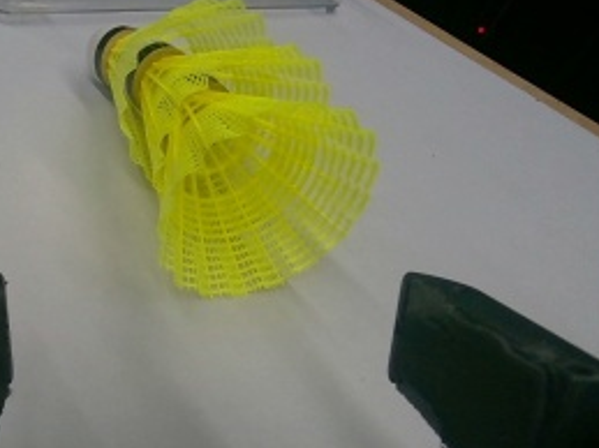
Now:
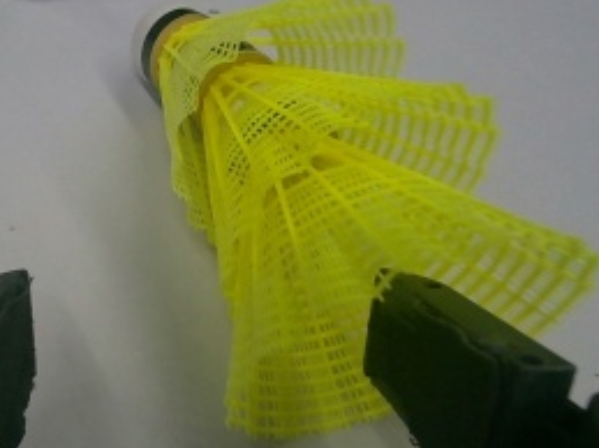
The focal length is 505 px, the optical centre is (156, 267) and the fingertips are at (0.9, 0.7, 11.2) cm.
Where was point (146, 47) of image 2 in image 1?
[97, 54]
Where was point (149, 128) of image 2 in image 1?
[103, 118]
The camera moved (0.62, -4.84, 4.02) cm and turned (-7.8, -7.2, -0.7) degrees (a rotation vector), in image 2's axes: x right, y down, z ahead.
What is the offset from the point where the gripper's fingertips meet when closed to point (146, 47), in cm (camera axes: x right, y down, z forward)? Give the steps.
Same point in image 1: (97, 54)
Lens distortion: small
Corrected for the turn = (97, 54) rotated by (7.8, 7.2, 0.7) degrees = (162, -31)
Disparity in y = -31 − 47 = -78 px
Pixels from centre = -31 − 267 = -298 px
Depth = (focal length × move down − pixels from centre × move ahead) / disparity = (505 × (-4.84) − (-298) × 4.02) / (-78) = (-2444.2 − (-1197.96)) / (-78) = -1246.24 / (-78) = 16.0 cm
Right of the camera = (x − centre x) × depth / focal length = (146 − 156) × 16.0 / 505 = -0.3 cm
Down from the camera = (y − centre y) × depth / focal length = (47 − 267) × 16.0 / 505 = -7.0 cm
Offset = (right, down, depth) − fingertips = (-0.3, -7.0, 16.0) − (0.9, 0.7, 11.2) = (-1.2, -7.7, 4.8) cm
Would closing now pinch that exact spot? no
